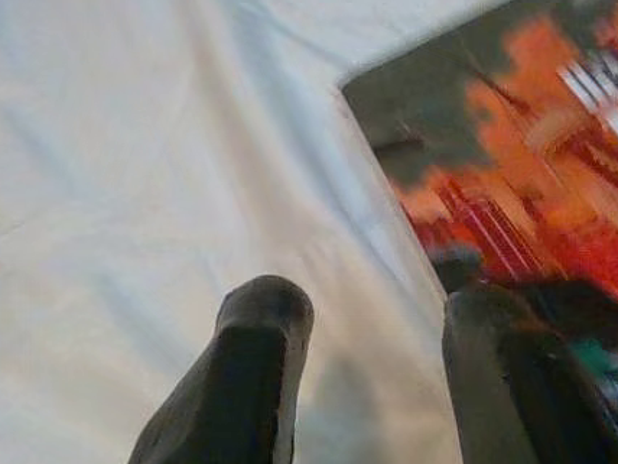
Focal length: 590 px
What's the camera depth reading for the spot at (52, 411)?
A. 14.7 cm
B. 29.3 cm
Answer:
A
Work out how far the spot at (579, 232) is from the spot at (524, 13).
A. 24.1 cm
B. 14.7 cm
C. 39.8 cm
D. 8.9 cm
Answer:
D
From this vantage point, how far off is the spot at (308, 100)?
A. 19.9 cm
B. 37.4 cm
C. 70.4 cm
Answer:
A
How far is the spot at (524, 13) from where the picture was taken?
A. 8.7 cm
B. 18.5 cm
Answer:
B
